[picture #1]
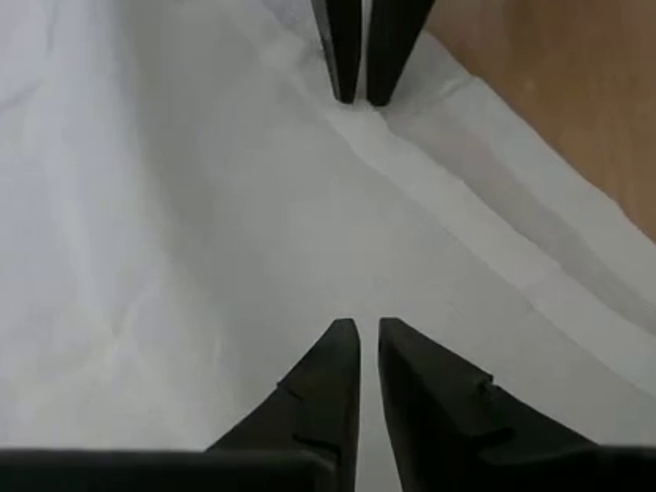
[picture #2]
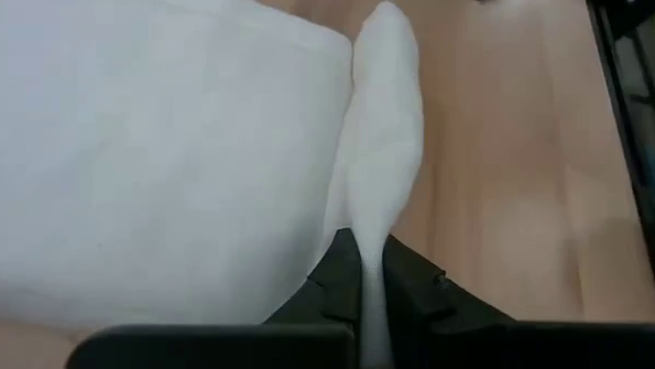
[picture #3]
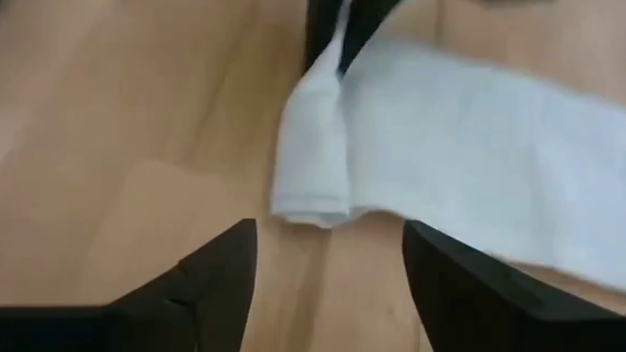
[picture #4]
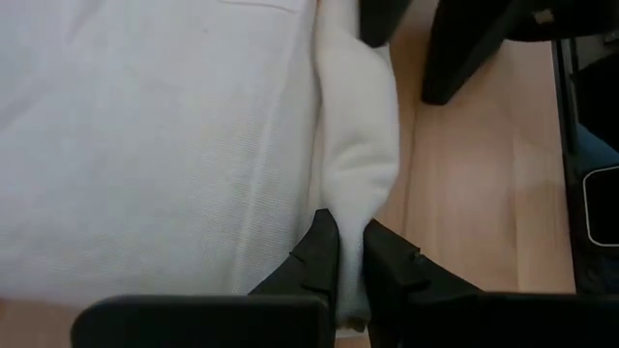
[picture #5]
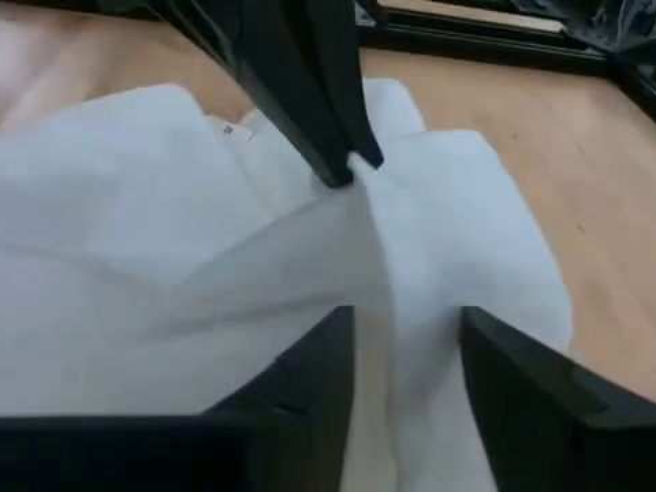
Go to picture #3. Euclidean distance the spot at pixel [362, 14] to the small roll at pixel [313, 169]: 3.0 in
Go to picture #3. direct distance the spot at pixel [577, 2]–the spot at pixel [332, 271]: 11.1 in
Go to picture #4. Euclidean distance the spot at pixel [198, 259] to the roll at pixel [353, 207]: 2.1 in
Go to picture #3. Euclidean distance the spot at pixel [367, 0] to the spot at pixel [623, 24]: 9.4 in
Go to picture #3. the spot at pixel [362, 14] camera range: 6.5 in
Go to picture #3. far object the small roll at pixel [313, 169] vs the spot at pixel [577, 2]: the spot at pixel [577, 2]
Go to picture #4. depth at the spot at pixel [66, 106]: 4.1 in
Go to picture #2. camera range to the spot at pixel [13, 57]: 3.9 in
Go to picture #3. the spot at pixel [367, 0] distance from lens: 6.5 in
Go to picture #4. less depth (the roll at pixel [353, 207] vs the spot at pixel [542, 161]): the roll at pixel [353, 207]
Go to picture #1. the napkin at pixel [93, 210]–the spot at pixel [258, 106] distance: 2.7 in
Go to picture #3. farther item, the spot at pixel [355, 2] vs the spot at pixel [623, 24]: the spot at pixel [623, 24]
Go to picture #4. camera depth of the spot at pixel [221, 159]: 4.3 in
